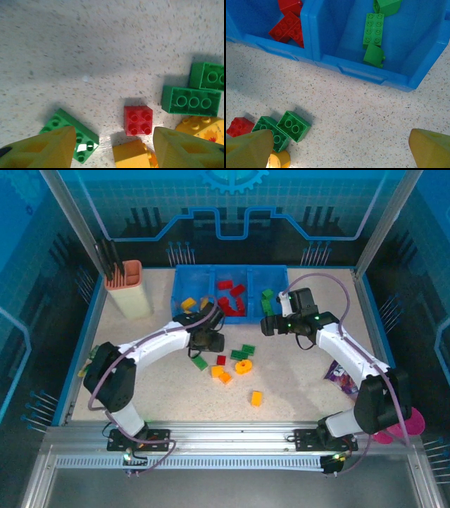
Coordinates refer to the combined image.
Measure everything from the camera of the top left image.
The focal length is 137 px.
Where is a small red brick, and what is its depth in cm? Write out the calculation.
Location: (138, 120)
Endpoints: (138, 106), (138, 135)
Size in pixels = 135 − 106 = 29 px
Physical size ≈ 3.5 cm
Depth = focal length × physical size / size in pixels = 137 × 3.5 / 29 = 16.5 cm
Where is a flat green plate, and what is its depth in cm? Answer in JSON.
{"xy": [86, 135], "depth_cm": 15.6}
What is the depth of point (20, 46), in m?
0.16
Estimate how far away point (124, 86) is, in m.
0.17
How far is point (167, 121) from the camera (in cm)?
18.4
